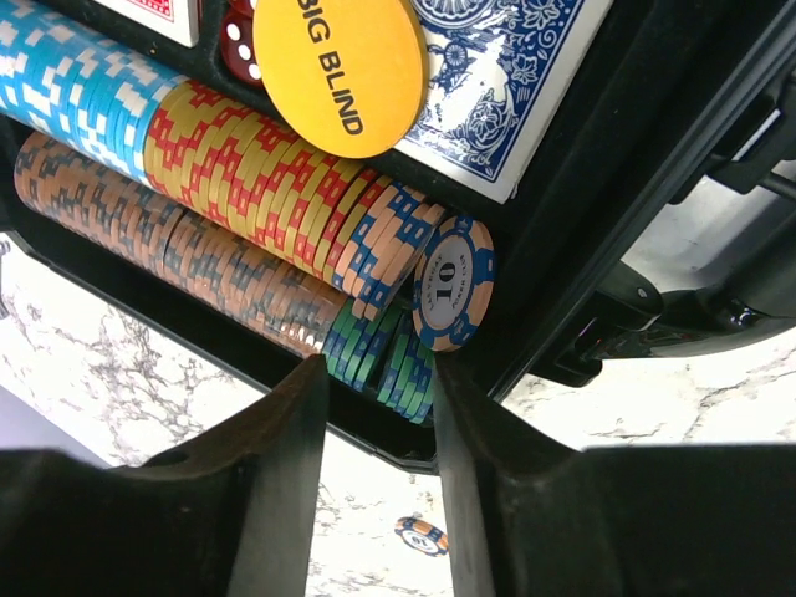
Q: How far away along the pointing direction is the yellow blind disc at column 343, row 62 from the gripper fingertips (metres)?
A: 0.038m from the fingertips.
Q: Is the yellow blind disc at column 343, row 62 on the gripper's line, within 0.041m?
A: nope
